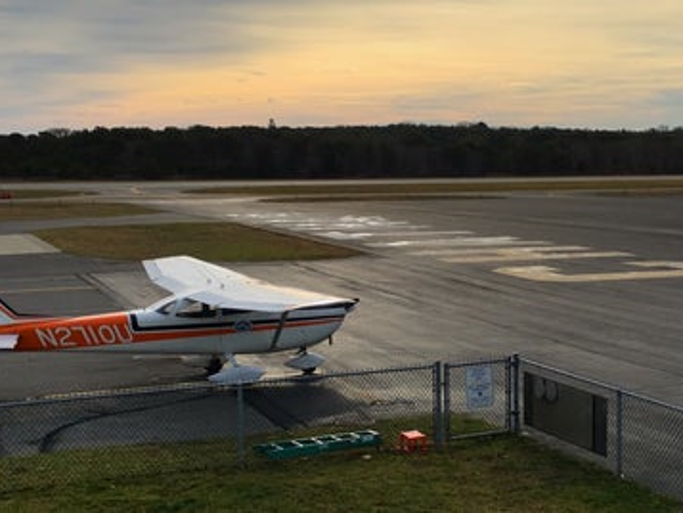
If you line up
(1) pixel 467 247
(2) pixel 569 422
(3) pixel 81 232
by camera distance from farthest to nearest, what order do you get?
(3) pixel 81 232, (1) pixel 467 247, (2) pixel 569 422

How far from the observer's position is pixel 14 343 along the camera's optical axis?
59.9ft

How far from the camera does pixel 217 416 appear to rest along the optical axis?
16902 millimetres

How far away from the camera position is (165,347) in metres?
19.1

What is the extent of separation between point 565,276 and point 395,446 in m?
21.8

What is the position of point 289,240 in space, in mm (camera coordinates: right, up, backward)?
(-2596, 831, -50449)

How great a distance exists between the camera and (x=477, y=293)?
101 feet

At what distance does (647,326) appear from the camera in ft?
80.5

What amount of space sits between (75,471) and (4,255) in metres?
33.2

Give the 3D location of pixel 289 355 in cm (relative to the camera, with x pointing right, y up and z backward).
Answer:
(-112, -217, -2178)

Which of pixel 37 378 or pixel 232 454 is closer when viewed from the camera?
pixel 232 454

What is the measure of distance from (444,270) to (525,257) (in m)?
5.84

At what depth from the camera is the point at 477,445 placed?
14583 millimetres

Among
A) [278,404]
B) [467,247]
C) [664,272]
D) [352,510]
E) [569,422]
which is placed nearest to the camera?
[352,510]

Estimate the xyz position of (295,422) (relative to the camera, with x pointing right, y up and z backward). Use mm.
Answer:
(-749, -2751, -16395)

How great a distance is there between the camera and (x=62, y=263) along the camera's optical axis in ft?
136

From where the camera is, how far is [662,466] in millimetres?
13288

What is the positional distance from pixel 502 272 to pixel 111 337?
20241mm

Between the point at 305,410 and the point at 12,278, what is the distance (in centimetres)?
2299

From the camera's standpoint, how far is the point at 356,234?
54253 mm

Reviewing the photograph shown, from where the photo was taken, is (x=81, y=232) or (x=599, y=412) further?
(x=81, y=232)

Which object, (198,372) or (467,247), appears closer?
(198,372)

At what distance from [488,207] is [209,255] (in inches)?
1507
